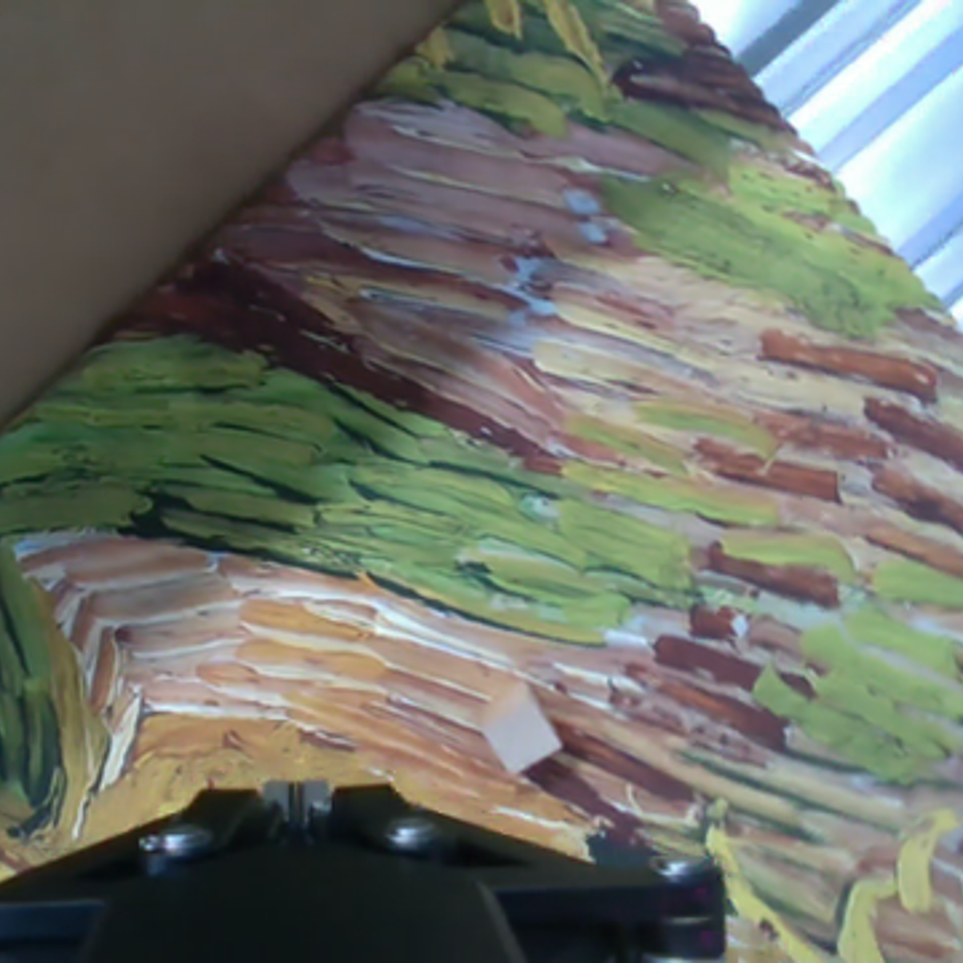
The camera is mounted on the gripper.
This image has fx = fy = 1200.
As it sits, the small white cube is 1.8 centimeters tall.
